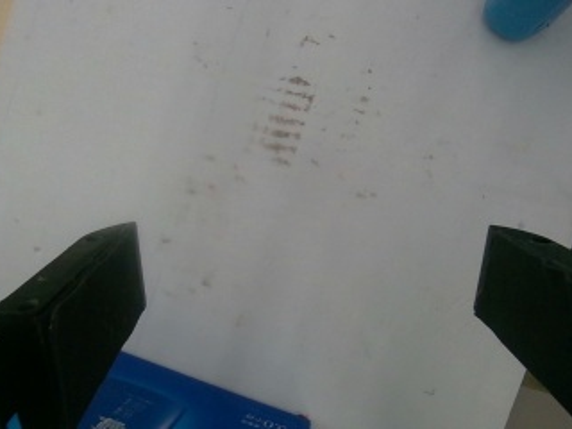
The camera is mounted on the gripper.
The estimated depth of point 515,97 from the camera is 306mm.
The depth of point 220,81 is 321mm.
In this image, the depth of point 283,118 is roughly 318mm.
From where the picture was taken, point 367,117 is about 313mm away.
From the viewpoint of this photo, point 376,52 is 313mm away.
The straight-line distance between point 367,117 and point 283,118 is 67mm.
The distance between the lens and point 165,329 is 325mm.
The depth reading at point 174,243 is 324mm.
